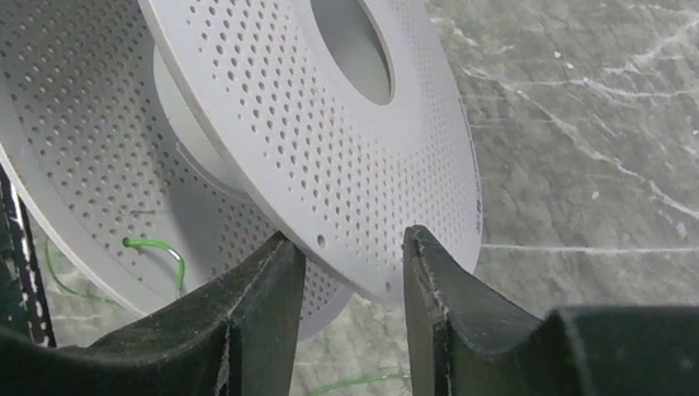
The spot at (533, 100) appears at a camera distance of 344 millimeters.
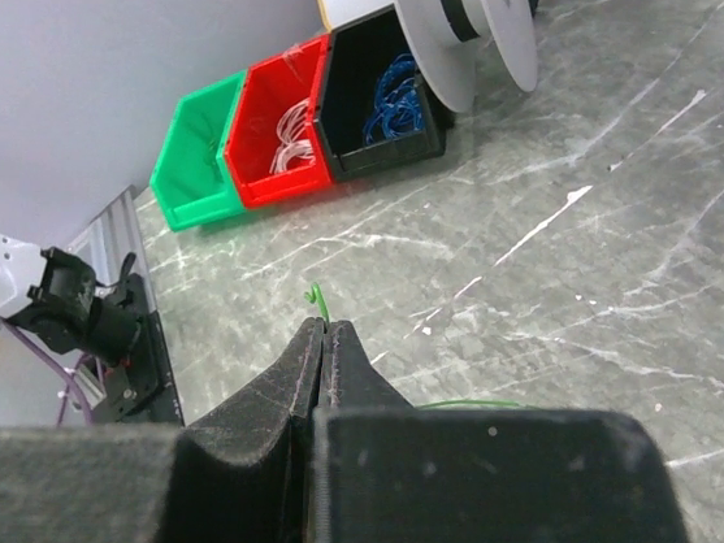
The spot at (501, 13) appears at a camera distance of 446 millimeters.
